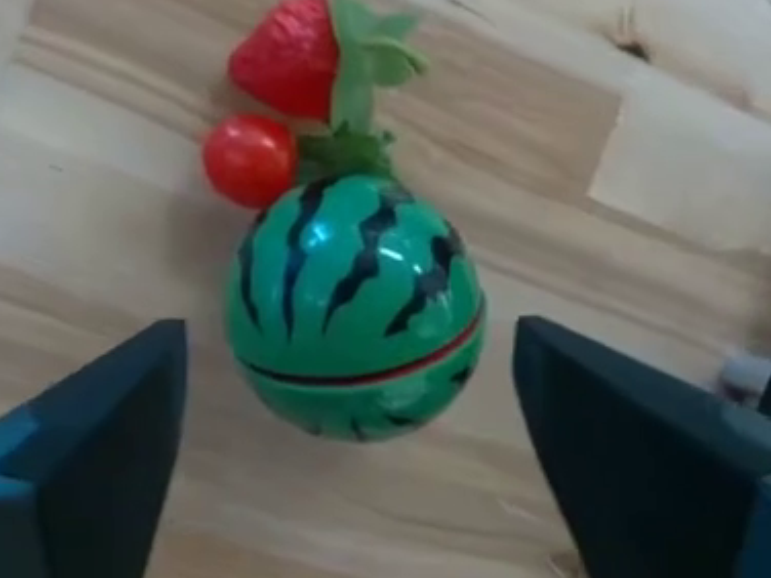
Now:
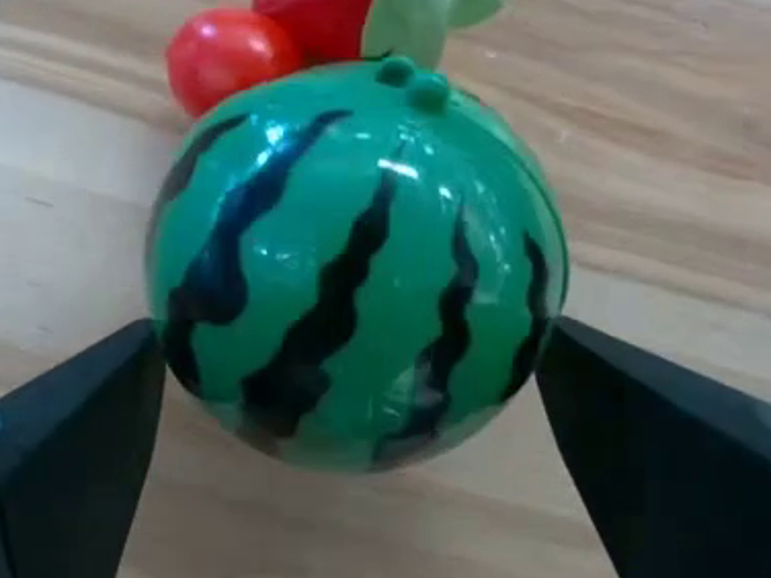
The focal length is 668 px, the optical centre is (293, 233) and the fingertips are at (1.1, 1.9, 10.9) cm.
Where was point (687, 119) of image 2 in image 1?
[519, 153]
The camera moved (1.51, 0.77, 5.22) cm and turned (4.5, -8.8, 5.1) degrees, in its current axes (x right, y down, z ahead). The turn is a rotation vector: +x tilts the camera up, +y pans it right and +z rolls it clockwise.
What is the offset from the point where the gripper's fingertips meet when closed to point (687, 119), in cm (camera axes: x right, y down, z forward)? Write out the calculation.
In image 1: (519, 153)
Lens distortion: small
Corrected for the turn = (519, 153) rotated by (-4.5, 8.8, -5.1) degrees = (632, 177)
Shift in y = 177 - 119 = 58 px
Pixels from centre = 177 - 233 = -56 px
Depth = (focal length * move down - pixels from centre * move ahead) / shift = (668 * 0.77 - (-56) * 5.22) / 58 = (514.36 - (-292.32)) / 58 = 806.68 / 58 = 13.9 cm
Right of the camera = (x - centre x) * depth / focal length = (687 - 293) * 13.9 / 668 = 8.2 cm
Down from the camera = (y - centre y) * depth / focal length = (119 - 233) * 13.9 / 668 = -2.4 cm
From the fingertips = (right, down, depth) - fingertips = (8.2, -2.4, 13.9) - (1.1, 1.9, 10.9) = (7.1, -4.3, 3.0) cm
Between the fingers? no
